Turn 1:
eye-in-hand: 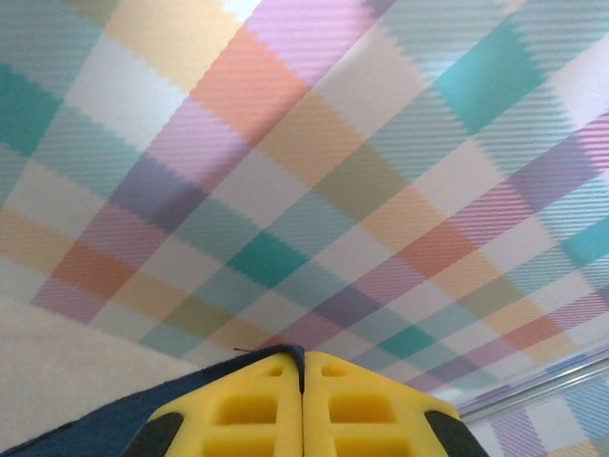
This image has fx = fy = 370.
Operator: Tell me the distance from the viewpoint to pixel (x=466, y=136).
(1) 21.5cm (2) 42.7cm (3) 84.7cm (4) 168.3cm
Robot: 2
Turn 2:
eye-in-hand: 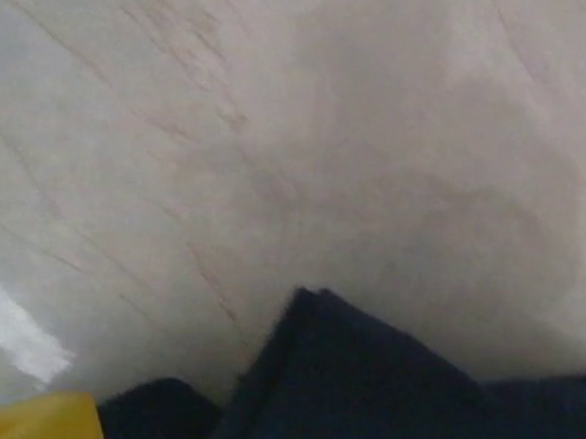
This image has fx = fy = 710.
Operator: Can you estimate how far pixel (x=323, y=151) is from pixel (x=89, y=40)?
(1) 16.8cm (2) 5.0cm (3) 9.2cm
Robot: 2
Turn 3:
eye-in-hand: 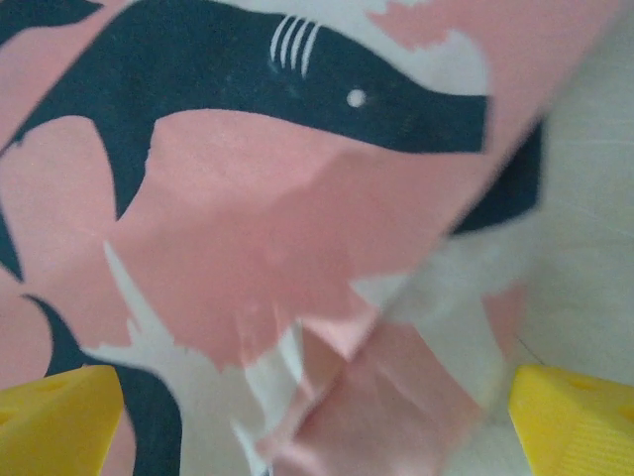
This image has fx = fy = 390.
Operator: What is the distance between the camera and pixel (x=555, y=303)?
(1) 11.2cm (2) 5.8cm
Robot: 1
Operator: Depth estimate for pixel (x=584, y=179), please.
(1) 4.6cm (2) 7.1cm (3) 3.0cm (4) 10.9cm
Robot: 4
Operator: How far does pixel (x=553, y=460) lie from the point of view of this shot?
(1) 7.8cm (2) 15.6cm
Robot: 1
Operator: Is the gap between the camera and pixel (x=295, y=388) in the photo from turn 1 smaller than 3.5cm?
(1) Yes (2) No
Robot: 2
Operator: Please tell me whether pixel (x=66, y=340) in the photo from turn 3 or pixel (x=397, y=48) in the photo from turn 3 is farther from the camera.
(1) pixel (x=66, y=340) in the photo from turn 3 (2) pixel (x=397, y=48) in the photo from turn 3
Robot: 1
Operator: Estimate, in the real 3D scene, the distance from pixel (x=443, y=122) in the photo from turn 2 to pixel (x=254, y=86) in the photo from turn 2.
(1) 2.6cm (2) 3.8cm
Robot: 2
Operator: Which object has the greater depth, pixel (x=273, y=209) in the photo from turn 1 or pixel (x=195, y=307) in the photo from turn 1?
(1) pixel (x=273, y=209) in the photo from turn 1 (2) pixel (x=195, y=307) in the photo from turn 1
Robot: 2
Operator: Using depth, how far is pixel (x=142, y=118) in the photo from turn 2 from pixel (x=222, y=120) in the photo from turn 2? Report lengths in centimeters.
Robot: 1.6cm
